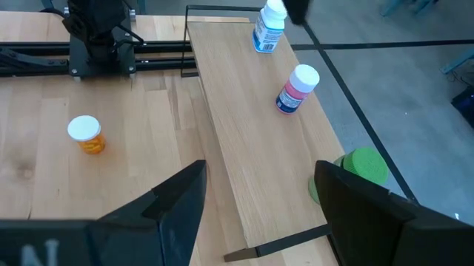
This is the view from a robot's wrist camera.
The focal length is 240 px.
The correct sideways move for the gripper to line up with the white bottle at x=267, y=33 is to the right.
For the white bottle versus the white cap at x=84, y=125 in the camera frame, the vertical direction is up.
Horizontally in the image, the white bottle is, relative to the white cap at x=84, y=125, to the right.
